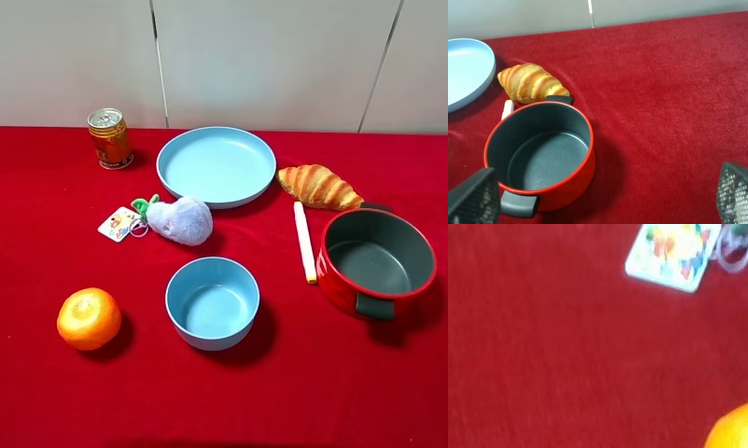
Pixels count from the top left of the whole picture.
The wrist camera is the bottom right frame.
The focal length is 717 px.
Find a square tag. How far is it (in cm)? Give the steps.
Location: (674, 247)
Opposite edges: (637, 234), (710, 258)
Size in pixels = √((710 − 637)² + (258 − 234)²) = 77 px
Physical size ≈ 5.0 cm
Distance = focal length × physical size / size in pixels = 717 × 5.0 / 77 = 46.6 cm
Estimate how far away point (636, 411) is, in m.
0.412
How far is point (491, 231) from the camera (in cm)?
47.9
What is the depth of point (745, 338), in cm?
43.5
